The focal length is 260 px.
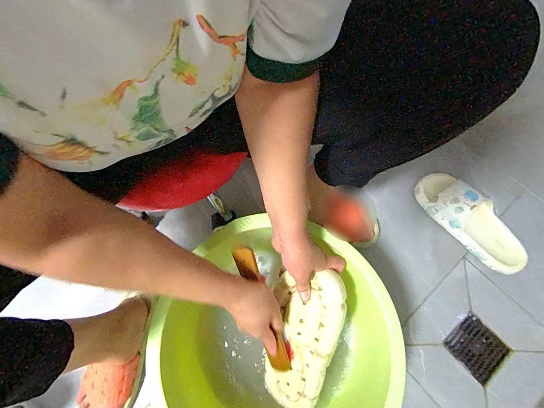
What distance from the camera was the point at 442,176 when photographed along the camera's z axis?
618mm

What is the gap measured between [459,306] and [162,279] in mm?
610

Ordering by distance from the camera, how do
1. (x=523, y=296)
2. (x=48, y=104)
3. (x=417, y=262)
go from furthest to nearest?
1. (x=523, y=296)
2. (x=417, y=262)
3. (x=48, y=104)

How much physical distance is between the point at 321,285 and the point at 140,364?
0.40 meters

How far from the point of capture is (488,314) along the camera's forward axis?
1.829ft

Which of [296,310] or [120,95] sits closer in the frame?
[120,95]

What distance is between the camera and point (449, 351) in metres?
0.54

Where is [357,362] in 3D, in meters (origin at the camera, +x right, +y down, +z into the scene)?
(0.171, 0.317, 0.521)

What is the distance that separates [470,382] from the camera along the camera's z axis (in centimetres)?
51.7

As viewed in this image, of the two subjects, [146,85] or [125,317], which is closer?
[146,85]

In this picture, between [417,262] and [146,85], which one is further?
[417,262]

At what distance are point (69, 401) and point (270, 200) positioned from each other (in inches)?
23.19

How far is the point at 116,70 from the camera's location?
6.18 inches

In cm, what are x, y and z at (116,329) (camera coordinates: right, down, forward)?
(-29.1, 23.3, 48.7)

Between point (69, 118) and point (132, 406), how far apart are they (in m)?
0.57

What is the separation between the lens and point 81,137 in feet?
0.60

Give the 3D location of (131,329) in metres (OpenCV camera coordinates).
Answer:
(-0.277, 0.246, 0.513)

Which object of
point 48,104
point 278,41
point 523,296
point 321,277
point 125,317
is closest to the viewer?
point 48,104

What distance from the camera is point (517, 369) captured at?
52.1 cm

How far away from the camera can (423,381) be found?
514mm

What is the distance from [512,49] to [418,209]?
458 millimetres

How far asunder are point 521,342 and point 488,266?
157 mm

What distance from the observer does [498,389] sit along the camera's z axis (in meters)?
0.51
